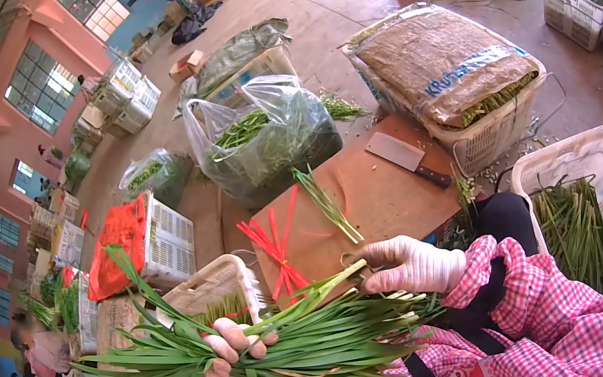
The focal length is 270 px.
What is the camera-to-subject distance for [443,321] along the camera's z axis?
143.9 centimetres

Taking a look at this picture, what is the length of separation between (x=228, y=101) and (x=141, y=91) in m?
2.299

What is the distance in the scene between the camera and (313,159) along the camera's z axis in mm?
1017

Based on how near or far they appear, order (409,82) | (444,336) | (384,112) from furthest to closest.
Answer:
(384,112) → (409,82) → (444,336)

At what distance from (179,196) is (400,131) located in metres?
1.411

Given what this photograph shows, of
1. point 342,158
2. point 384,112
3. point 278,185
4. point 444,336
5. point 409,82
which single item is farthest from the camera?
point 384,112

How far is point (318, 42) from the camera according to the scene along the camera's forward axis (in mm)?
1825

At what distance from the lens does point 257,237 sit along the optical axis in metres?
0.809

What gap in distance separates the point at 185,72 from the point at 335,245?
107.33 inches

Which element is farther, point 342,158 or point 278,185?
point 278,185

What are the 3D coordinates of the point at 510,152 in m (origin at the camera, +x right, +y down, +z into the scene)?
(0.802, -0.148, 0.796)

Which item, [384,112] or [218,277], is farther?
[384,112]

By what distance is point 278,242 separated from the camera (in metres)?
0.768

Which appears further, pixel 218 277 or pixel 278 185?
pixel 278 185

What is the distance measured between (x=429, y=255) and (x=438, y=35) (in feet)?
2.443

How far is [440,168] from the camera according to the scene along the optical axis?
630 millimetres

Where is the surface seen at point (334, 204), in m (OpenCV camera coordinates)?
(0.090, 0.043, 0.722)

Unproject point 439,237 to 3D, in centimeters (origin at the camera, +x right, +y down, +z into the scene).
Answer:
(40.1, 13.9, 69.5)

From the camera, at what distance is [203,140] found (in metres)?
1.053

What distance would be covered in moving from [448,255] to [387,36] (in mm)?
822

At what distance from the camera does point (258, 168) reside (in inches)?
39.07

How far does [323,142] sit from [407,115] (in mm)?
335

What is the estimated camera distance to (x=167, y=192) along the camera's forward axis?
1436mm
